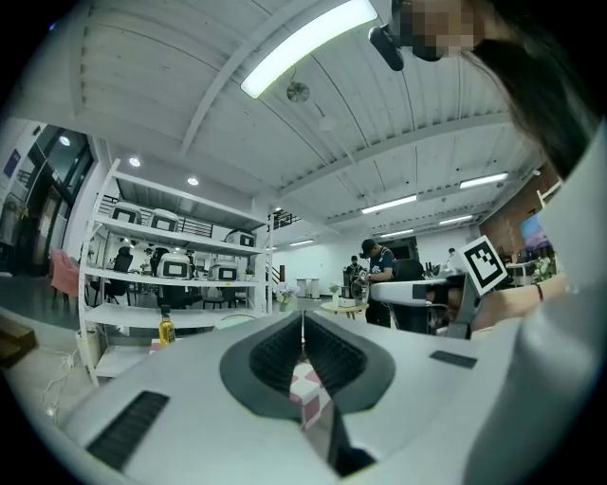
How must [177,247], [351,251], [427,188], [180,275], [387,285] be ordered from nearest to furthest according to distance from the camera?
[387,285] < [180,275] < [177,247] < [427,188] < [351,251]

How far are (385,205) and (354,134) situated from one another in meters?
1.735

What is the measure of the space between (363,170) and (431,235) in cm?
449.9

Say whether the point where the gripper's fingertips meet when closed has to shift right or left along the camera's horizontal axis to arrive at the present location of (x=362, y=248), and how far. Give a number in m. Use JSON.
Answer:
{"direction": "right", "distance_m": 0.830}

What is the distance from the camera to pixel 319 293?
5206mm

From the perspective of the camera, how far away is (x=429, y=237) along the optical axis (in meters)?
4.481

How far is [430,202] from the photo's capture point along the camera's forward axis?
10.526 feet

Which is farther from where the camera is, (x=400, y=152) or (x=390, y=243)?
(x=390, y=243)

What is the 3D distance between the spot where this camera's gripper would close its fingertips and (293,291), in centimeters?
70.7

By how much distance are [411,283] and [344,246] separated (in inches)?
205.09

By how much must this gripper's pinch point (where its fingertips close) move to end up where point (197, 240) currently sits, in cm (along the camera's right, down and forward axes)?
(-103.4, -7.0, 111.4)

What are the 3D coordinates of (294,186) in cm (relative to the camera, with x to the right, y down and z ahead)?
(-15.4, -109.8, 269.9)

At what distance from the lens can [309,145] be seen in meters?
1.895

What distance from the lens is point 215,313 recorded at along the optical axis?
1521 mm

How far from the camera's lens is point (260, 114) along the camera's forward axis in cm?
135.8

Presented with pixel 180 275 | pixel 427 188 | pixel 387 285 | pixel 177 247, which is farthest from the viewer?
pixel 427 188

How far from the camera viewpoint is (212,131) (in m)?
1.463

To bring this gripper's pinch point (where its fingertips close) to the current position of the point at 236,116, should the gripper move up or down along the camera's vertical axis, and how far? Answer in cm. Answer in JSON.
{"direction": "up", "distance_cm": 161.3}

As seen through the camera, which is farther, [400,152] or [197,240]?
[400,152]

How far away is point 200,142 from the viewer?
62.29 inches

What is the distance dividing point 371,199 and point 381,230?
2.058 meters

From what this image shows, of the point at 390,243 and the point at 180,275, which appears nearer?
the point at 180,275

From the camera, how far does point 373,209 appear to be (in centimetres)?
302.1

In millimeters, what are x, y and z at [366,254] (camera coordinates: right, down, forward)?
(878, 172, 1855)

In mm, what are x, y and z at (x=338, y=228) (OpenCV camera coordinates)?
(1304, -477, 5104)

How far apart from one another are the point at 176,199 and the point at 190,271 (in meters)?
0.778

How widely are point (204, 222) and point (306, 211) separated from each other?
2537 millimetres
